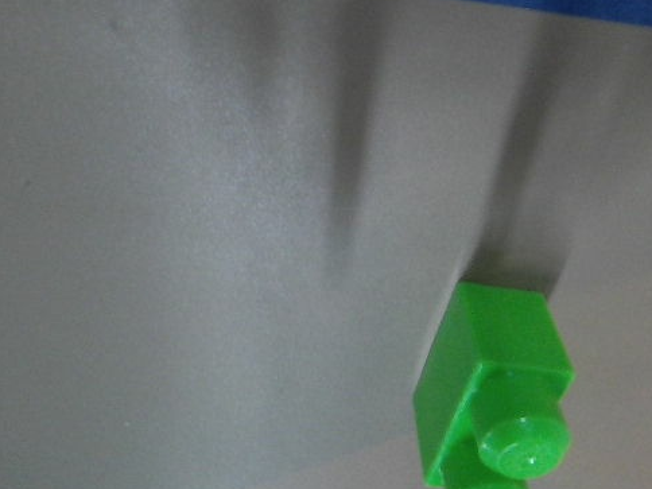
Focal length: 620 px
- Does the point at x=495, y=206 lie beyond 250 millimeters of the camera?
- No
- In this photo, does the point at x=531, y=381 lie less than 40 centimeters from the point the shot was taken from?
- Yes
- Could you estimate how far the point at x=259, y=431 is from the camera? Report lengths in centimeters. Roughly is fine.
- About 26 centimeters
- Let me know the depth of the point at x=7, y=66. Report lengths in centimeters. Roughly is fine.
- About 17 centimeters
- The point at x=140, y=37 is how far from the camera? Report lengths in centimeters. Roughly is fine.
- About 17 centimeters
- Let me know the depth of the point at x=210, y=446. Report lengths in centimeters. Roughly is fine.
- About 27 centimeters
